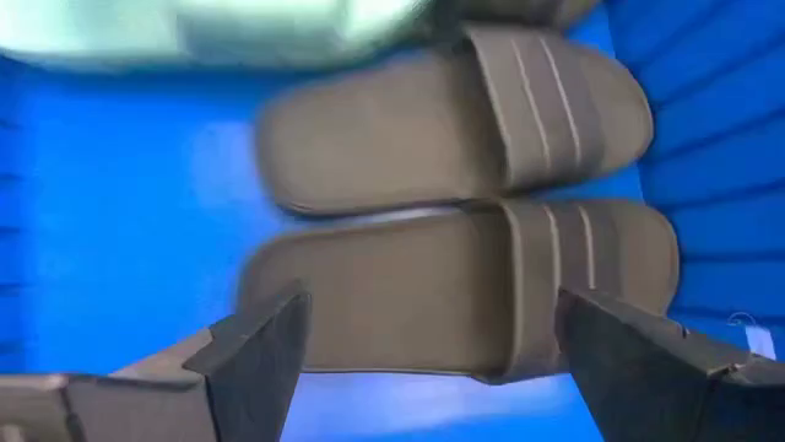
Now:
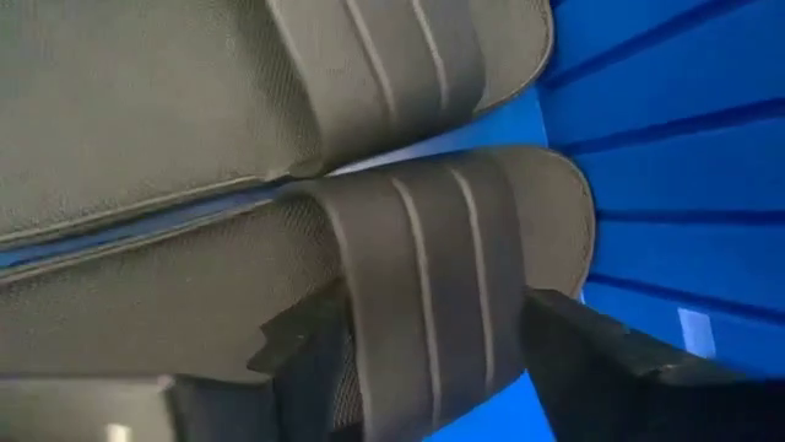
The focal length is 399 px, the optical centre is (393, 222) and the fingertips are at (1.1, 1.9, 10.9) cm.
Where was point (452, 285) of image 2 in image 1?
[573, 283]
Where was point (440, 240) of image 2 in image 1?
[569, 251]
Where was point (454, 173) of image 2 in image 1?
[581, 210]
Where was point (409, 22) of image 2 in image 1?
[561, 116]
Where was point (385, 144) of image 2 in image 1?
[539, 185]
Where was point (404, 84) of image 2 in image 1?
[555, 150]
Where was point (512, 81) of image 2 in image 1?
[620, 157]
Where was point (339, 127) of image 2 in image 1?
[520, 169]
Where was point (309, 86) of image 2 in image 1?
[508, 144]
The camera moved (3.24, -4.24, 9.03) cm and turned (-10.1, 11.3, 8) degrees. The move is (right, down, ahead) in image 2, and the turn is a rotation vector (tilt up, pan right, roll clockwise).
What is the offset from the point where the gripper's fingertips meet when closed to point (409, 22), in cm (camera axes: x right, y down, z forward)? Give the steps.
Same point in image 1: (561, 116)
Lens distortion: small
Corrected for the turn = (561, 116) rotated by (10.1, -11.3, -8) degrees = (462, 27)
Parallax in x = 462 - 409 = 53 px
Pixels from centre = 462 - 393 = 69 px
Depth = (focal length * move right - pixels from centre * move ahead) / parallax = (399 * 3.24 - 69 * 9.03) / 53 = (1292.76 - 623.07) / 53 = 669.69 / 53 = 12.6 cm
Right of the camera = (x - centre x) * depth / focal length = (409 - 393) * 12.6 / 399 = 0.5 cm
Down from the camera = (y - centre y) * depth / focal length = (22 - 222) * 12.6 / 399 = -6.3 cm
Offset = (right, down, depth) - fingertips = (0.5, -6.3, 12.6) - (1.1, 1.9, 10.9) = (-0.6, -8.2, 1.7) cm
Between the fingers? no
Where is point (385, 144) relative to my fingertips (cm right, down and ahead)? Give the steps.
Same point in image 1: (539, 185)
Lens distortion: small
Corrected for the turn = (539, 185) rotated by (10.1, -11.3, -8) degrees = (447, 101)
Parallax in x = 447 - 385 = 62 px
Pixels from centre = 447 - 393 = 54 px
Depth = (focal length * move right - pixels from centre * move ahead) / parallax = (399 * 3.24 - 54 * 9.03) / 62 = (1292.76 - 487.62) / 62 = 805.14 / 62 = 13.0 cm
Right of the camera = (x - centre x) * depth / focal length = (385 - 393) * 13.0 / 399 = -0.3 cm
Down from the camera = (y - centre y) * depth / focal length = (144 - 222) * 13.0 / 399 = -2.5 cm
Offset = (right, down, depth) - fingertips = (-0.3, -2.5, 13.0) - (1.1, 1.9, 10.9) = (-1.4, -4.4, 2.1) cm
Between the fingers? no
